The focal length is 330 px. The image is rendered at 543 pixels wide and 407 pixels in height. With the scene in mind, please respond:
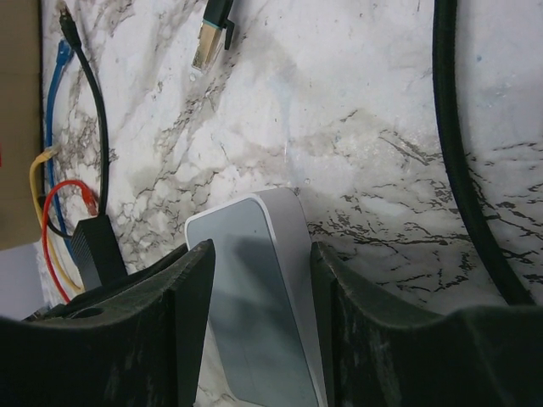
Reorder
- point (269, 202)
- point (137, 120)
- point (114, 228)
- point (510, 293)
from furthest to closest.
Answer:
point (114, 228) > point (137, 120) > point (269, 202) > point (510, 293)

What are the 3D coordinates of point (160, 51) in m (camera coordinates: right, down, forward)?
(-0.076, -0.104, 0.221)

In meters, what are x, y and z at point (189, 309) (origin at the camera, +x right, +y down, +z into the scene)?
(-0.027, 0.033, 0.106)

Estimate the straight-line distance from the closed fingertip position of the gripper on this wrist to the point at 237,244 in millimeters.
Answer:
13

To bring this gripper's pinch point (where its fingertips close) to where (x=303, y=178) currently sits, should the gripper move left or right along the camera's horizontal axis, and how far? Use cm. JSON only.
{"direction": "right", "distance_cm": 1.9}

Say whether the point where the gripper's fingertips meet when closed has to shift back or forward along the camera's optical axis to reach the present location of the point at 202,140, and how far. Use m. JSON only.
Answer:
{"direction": "forward", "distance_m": 0.054}

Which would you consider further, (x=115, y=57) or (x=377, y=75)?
(x=115, y=57)

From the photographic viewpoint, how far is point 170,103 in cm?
22.3

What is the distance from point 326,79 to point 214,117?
79 millimetres

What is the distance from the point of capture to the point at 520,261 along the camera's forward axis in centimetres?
9.8

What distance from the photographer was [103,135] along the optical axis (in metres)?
0.308

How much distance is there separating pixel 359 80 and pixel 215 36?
79 mm

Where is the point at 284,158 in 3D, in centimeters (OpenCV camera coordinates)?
(0.5, -2.2, 15.8)

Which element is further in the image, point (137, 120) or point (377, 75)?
point (137, 120)

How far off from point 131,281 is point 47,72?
14.35 inches

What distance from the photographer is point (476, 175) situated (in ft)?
0.337

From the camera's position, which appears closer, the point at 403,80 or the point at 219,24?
the point at 403,80

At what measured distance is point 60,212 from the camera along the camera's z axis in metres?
0.485

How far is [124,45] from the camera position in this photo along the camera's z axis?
0.845 feet

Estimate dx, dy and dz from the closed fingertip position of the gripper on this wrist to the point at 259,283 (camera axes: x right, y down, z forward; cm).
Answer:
(-0.1, 1.6, 0.2)

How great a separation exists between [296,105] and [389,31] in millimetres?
48

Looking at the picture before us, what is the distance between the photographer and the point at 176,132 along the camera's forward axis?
22.3cm

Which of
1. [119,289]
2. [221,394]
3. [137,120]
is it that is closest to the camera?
[119,289]

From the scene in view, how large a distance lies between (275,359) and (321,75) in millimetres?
127

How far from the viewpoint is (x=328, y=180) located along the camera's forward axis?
0.143m

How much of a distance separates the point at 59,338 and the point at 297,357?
115mm

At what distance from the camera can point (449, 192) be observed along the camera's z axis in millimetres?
109
